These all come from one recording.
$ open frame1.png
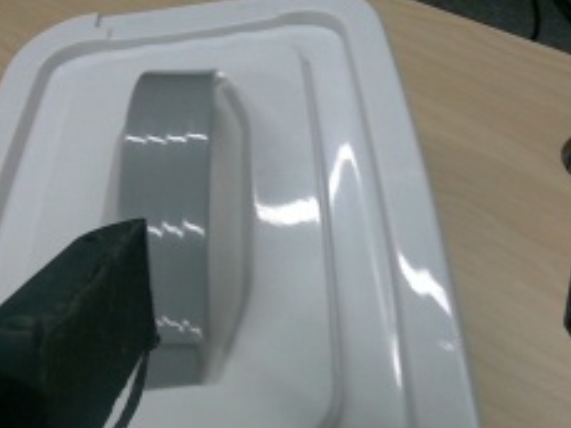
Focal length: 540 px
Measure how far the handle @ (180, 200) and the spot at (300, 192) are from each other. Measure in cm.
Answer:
4.4
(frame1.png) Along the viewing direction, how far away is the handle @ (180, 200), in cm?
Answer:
16.1
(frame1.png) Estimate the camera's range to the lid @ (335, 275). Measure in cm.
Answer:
16.9
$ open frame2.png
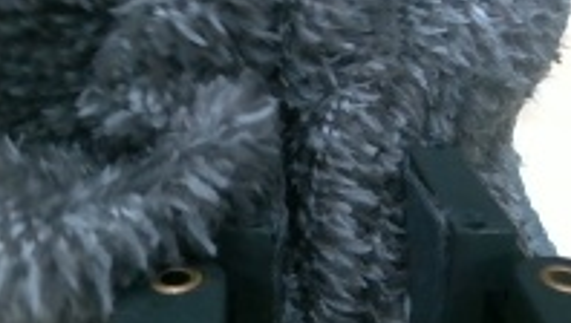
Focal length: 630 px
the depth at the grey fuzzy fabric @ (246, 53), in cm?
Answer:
9.1
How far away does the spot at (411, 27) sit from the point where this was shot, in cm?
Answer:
9.9
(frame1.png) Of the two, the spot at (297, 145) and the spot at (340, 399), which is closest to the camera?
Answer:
spot at (340, 399)
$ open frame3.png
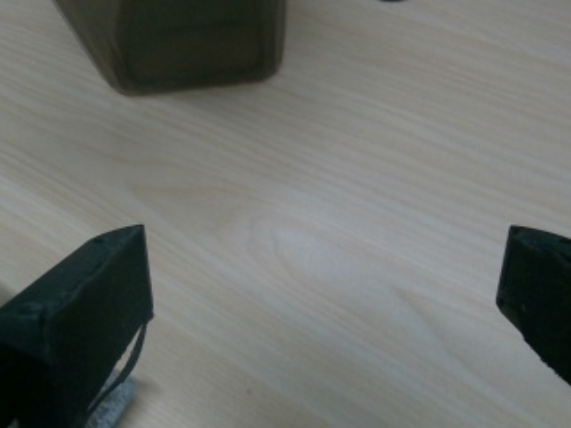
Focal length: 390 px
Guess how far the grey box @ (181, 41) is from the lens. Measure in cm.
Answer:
23.1
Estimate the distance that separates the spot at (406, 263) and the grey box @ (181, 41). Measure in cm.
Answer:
18.1
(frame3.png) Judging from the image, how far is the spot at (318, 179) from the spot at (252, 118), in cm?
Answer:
6.5
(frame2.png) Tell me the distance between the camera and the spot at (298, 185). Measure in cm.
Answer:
9.3
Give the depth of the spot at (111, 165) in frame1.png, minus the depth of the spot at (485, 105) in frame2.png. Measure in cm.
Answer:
10.5
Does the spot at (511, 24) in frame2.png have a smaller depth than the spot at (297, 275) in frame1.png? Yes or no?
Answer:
yes
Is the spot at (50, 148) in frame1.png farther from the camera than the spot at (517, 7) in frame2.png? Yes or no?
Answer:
yes
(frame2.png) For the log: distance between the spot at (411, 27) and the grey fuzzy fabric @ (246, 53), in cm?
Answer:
2.8
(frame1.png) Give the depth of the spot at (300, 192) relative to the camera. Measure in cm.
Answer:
18.6
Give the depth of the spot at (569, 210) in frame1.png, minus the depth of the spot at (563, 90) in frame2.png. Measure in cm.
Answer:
13.7
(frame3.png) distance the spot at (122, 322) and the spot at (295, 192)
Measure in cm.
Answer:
15.7
